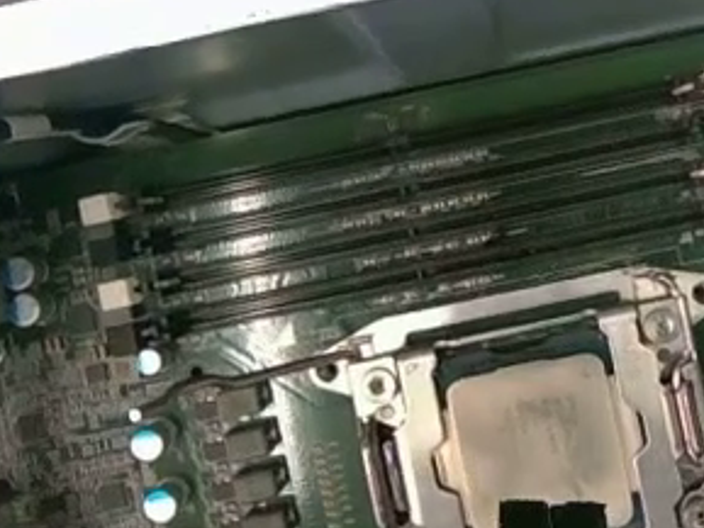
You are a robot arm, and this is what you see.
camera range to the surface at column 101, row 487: 25 centimetres
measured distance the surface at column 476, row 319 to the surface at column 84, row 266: 10 centimetres
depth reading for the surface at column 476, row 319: 23 centimetres
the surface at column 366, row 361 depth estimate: 24 centimetres
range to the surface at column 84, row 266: 25 centimetres
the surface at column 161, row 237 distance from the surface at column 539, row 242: 9 centimetres
